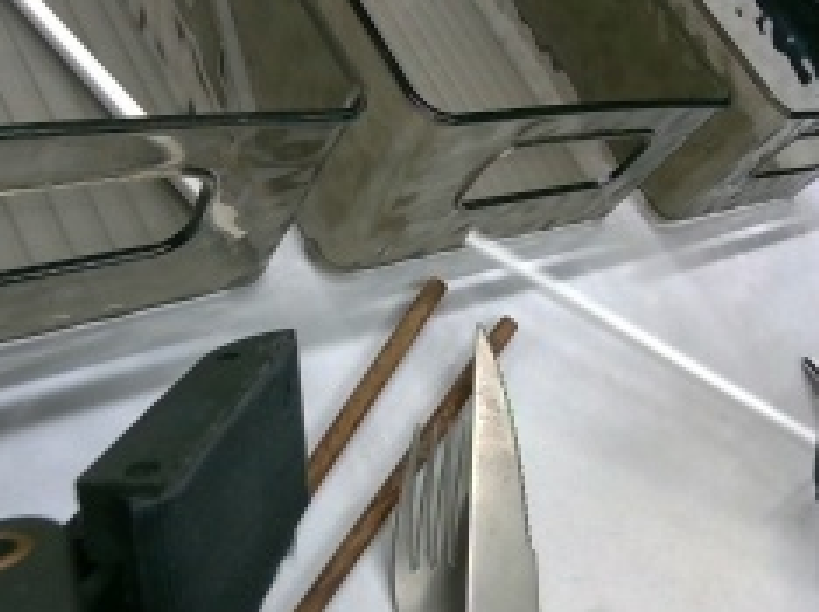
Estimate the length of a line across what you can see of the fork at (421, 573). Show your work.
True size ≈ 1.9 cm
Endpoints: (393, 573), (463, 575)
Size in pixels = √((463 - 393)² + (575 - 573)²) = 70 px
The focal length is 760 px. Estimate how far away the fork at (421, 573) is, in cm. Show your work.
Depth = focal length × true size / size in pixels = 760 × 1.9 / 70 = 20.6 cm
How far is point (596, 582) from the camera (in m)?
0.238
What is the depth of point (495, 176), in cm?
31.2
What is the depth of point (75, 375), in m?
0.187
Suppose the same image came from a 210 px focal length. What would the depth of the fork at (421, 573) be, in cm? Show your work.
Depth = focal length × true size / size in pixels = 210 × 1.9 / 70 = 5.7 cm
